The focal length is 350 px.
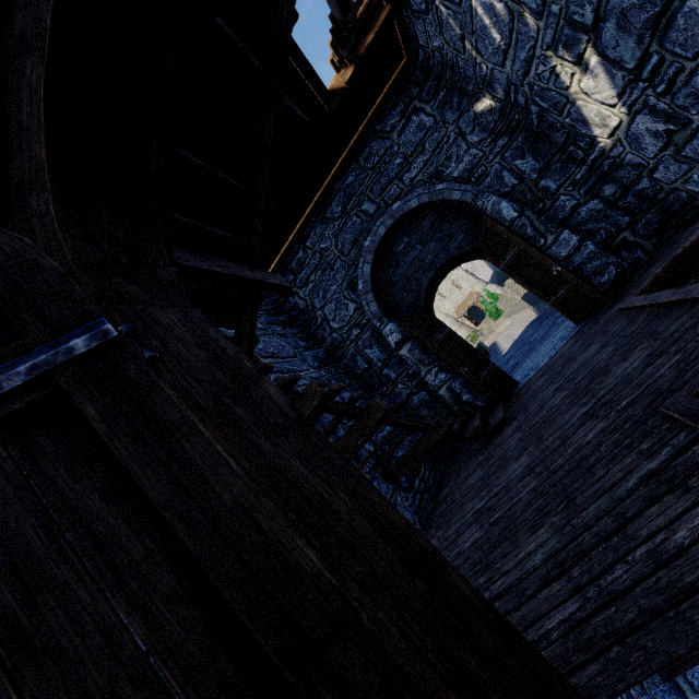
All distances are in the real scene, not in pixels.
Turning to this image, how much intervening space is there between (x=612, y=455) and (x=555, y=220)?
5.38 metres

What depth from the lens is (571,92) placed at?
503cm

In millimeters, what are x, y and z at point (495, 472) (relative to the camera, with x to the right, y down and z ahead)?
(1784, 1504, 4277)

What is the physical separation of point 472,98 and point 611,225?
11.4ft

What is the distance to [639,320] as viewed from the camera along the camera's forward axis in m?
4.06

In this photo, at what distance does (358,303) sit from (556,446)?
524 centimetres

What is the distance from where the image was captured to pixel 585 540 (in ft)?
6.68

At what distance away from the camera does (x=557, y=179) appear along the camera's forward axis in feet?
20.8

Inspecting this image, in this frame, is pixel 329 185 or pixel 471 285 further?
pixel 471 285

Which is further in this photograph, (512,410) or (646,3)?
(512,410)

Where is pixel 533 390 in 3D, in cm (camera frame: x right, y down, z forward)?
(303, 68, 576)

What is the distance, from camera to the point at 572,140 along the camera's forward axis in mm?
5934

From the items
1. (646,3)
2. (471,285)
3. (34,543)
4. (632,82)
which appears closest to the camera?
(34,543)

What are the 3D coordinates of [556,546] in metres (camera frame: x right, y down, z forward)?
(1.31, 1.25, 2.22)

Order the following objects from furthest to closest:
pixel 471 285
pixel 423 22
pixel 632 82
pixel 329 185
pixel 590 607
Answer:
pixel 471 285 > pixel 329 185 > pixel 423 22 > pixel 632 82 > pixel 590 607

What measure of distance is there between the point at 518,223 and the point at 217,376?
685 cm

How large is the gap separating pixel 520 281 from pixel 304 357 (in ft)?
15.1

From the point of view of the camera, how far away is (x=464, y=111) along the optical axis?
22.4ft

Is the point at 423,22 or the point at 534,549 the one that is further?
the point at 423,22

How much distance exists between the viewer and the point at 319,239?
8.14 meters

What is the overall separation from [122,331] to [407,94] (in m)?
8.43

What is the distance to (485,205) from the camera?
6656mm

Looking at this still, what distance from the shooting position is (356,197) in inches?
305
